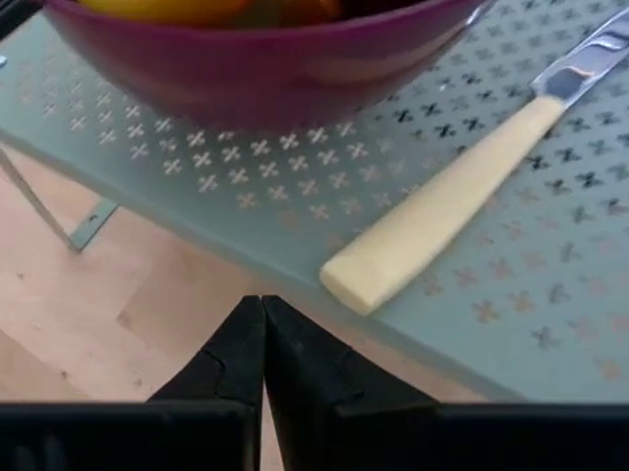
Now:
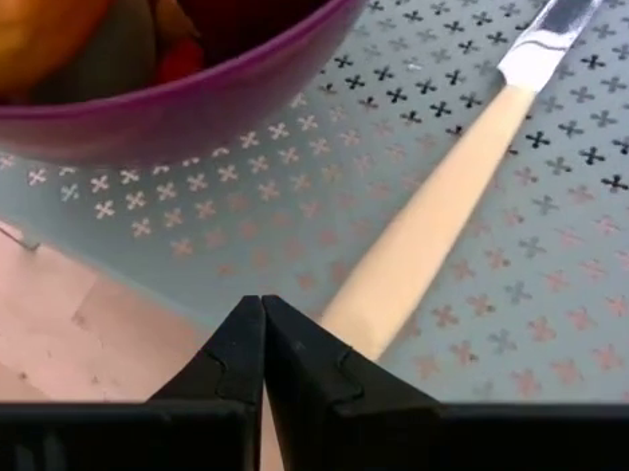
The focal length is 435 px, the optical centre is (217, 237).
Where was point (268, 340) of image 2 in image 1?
on the gripper
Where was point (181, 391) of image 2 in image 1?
on the gripper
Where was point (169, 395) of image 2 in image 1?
on the gripper
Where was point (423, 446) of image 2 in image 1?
on the gripper
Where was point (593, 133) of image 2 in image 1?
out of view
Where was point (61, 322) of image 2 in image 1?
[104, 322]
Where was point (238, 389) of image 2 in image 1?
on the gripper
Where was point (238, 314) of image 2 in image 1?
on the gripper
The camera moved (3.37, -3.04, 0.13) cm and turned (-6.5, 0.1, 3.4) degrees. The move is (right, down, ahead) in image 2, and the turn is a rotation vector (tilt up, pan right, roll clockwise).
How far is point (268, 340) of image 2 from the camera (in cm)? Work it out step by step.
Match in image 1: it moves with the camera, so can't triangulate
Depth ≈ 8.5 cm
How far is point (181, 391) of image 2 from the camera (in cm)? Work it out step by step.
Match in image 1: it moves with the camera, so can't triangulate
Depth ≈ 6.1 cm
